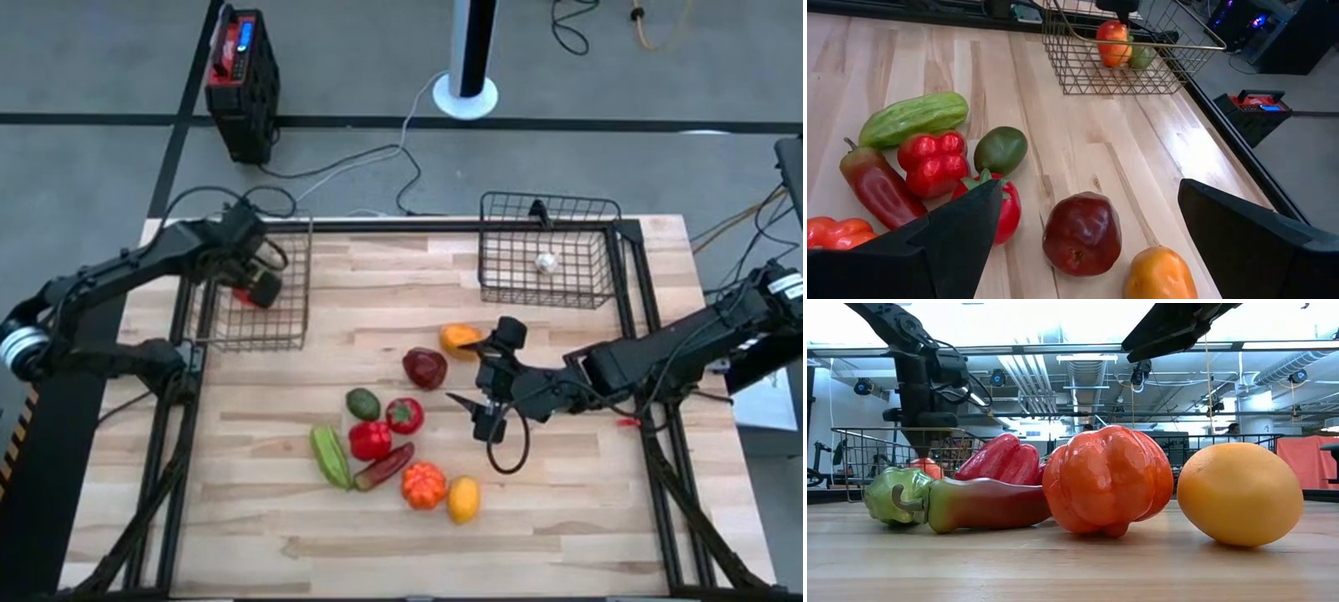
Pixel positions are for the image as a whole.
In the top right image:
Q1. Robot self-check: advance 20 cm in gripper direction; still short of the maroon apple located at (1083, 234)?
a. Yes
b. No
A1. b. No

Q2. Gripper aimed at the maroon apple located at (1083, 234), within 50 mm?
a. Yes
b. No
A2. b. No

